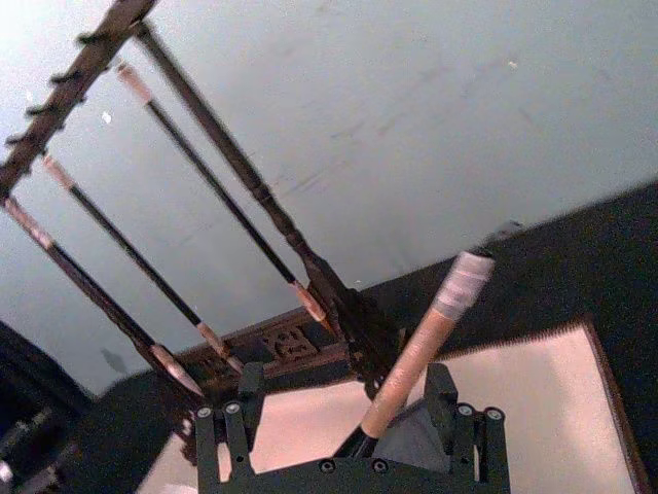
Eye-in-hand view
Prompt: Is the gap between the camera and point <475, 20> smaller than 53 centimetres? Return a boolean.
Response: true

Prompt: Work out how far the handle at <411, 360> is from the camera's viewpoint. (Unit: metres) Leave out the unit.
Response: 0.200

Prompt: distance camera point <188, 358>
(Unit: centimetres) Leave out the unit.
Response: 41.9

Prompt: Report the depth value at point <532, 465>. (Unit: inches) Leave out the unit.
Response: 9.1

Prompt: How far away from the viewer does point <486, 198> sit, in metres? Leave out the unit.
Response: 0.414

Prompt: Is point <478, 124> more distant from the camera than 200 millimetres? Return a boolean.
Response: true

